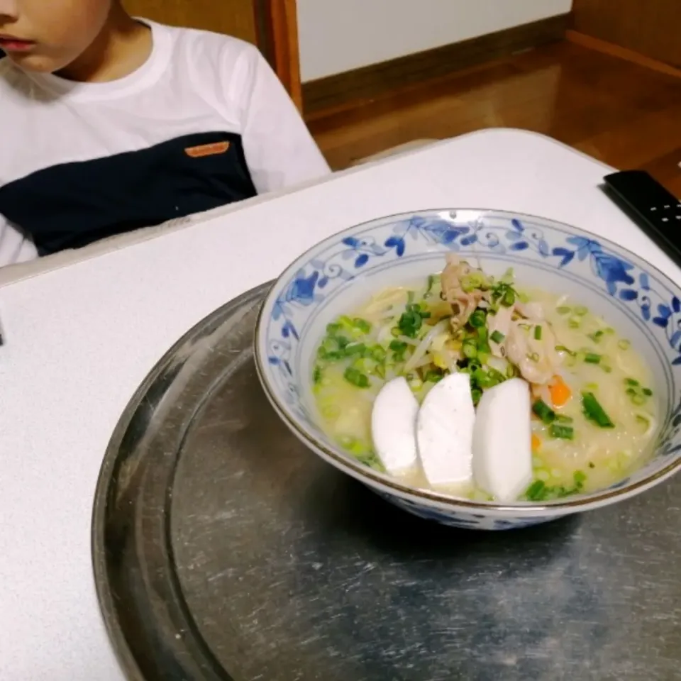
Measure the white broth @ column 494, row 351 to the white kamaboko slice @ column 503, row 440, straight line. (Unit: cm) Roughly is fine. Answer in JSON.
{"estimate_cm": 5}
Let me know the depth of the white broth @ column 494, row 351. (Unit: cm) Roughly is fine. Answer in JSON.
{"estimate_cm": 53}
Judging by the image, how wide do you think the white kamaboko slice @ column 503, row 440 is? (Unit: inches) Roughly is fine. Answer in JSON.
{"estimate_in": 1}
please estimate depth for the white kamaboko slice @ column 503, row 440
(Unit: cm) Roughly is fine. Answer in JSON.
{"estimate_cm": 50}
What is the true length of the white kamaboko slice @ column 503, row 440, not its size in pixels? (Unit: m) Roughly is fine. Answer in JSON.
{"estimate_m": 0.05}
